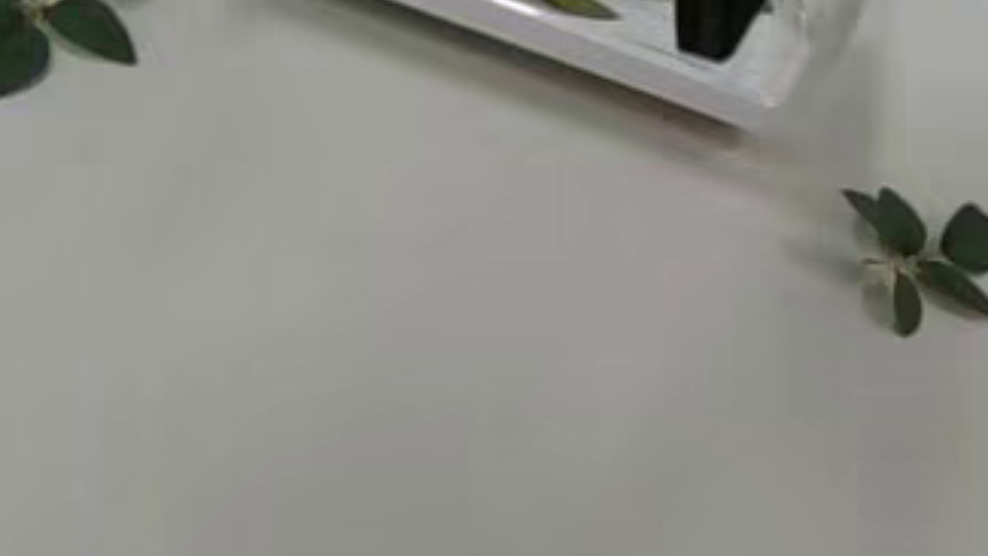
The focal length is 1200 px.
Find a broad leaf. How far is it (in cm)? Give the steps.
Location: (89, 25)
Edge pixels: (48, 6), (132, 42)
Size in the image = sqrt((132 - 48)^2 + (42 - 6)^2) = 91 px
Actual size ≈ 4.7 cm
Distance = focal length * actual size / size in the image = 1200 * 4.7 / 91 = 62.0 cm
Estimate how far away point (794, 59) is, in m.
0.770
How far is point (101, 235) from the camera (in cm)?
53.4
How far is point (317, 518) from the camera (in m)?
0.463
